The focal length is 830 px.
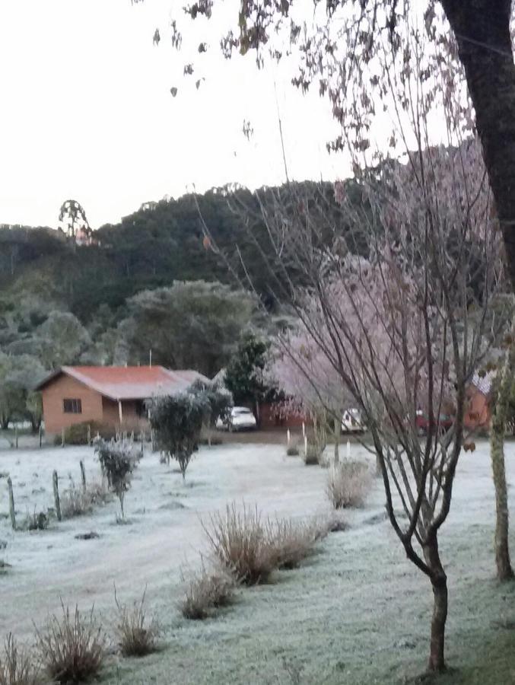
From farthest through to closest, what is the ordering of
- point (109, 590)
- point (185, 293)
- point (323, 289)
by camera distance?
point (185, 293) → point (109, 590) → point (323, 289)

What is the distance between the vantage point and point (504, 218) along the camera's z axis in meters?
3.62

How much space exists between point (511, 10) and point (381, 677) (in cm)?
383

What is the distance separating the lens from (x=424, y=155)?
4551 mm

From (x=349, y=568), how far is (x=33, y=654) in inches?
142

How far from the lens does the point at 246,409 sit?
118ft

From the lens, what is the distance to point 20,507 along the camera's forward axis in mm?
15891

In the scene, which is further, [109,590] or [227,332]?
[227,332]

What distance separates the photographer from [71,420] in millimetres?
34281

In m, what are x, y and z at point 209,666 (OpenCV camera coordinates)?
(-0.32, 2.15, 5.50)

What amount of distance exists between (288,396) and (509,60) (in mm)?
25774

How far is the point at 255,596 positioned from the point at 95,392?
26444mm

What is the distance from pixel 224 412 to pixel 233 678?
23008 mm

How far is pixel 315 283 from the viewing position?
185 inches

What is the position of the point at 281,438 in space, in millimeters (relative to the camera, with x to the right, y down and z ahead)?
(932, 3654, 31625)

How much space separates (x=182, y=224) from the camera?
92.2ft

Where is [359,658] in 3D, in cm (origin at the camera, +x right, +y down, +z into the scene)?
(65, 202, 527)

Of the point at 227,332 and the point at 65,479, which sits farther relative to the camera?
the point at 227,332

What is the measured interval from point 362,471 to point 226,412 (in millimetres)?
13110

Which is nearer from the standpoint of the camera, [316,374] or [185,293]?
[316,374]

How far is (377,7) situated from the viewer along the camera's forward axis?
5352 millimetres

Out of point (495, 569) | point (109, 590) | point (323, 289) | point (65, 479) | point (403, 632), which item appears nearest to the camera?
point (323, 289)

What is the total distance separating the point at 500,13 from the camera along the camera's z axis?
380 centimetres
